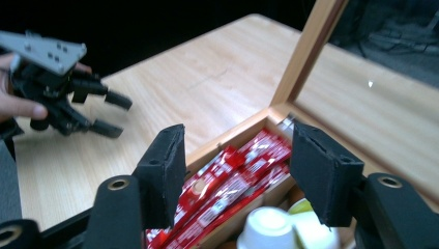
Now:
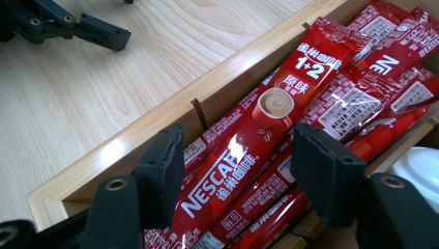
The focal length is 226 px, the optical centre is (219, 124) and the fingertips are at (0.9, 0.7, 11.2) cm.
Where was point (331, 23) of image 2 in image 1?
[232, 146]
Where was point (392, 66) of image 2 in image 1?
[262, 166]
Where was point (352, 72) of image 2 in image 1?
[241, 169]
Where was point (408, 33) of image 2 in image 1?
[273, 148]
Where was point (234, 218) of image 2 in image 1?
[174, 244]
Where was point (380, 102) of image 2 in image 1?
[248, 186]
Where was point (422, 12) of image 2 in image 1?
[281, 138]
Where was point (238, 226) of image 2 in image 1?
out of view
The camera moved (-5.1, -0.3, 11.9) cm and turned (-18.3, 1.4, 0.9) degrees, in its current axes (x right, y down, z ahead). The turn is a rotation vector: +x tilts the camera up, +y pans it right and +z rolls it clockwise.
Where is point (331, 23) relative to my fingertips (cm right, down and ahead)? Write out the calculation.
In image 1: (232, 146)
Lens distortion: small
With the camera's turn undone = (232, 146) rotated by (18.3, -1.4, -0.9) degrees = (226, 73)
Shift in x = 226 - 331 = -105 px
Pixels from centre = 226 - 219 = 7 px
Depth = (focal length * move right - pixels from centre * move ahead) / shift = (226 * (-5.1) - 7 * 11.9) / (-105) = (-1152.6 - 83.3) / (-105) = -1235.9 / (-105) = 11.8 cm
Right of the camera = (x - centre x) * depth / focal length = (331 - 219) * 11.8 / 226 = 5.8 cm
Down from the camera = (y - centre y) * depth / focal length = (23 - 124) * 11.8 / 226 = -5.3 cm
From the fingertips = (right, down, depth) - fingertips = (5.8, -5.3, 11.8) - (0.9, 0.7, 11.2) = (4.9, -6.0, 0.6) cm
Would the fingertips close on that exact spot? no
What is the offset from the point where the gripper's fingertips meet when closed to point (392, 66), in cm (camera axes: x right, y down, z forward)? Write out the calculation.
In image 1: (262, 166)
Lens distortion: small
With the camera's turn undone = (262, 166) rotated by (18.3, -1.4, -0.9) degrees = (256, 92)
Shift in x = 256 - 392 = -136 px
Pixels from centre = 256 - 219 = 37 px
Depth = (focal length * move right - pixels from centre * move ahead) / shift = (226 * (-5.1) - 37 * 11.9) / (-136) = (-1152.6 - 440.3) / (-136) = -1592.9 / (-136) = 11.7 cm
Right of the camera = (x - centre x) * depth / focal length = (392 - 219) * 11.7 / 226 = 9.0 cm
Down from the camera = (y - centre y) * depth / focal length = (66 - 124) * 11.7 / 226 = -3.0 cm
From the fingertips = (right, down, depth) - fingertips = (9.0, -3.0, 11.7) - (0.9, 0.7, 11.2) = (8.1, -3.7, 0.5) cm
Would the fingertips close on that exact spot? no
